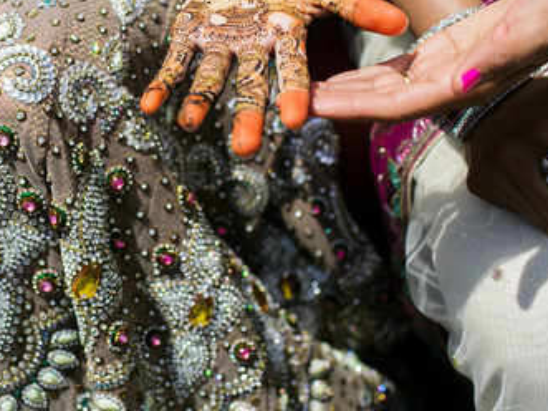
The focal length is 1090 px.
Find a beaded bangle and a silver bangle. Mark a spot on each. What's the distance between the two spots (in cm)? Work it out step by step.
Beaded bangle: at (474, 115), depth ≈ 69.4 cm
Silver bangle: at (444, 25), depth ≈ 71.1 cm
Difference across the image ≈ 5.9 cm
Depth difference = 71.1 - 69.4 = 1.7 cm
Total distance = √(difference across the image² + depth difference²) = √(5.9² + 1.7²) = 6.1 cm
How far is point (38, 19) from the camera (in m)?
0.75
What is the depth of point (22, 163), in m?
0.72
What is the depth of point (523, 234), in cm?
68.5
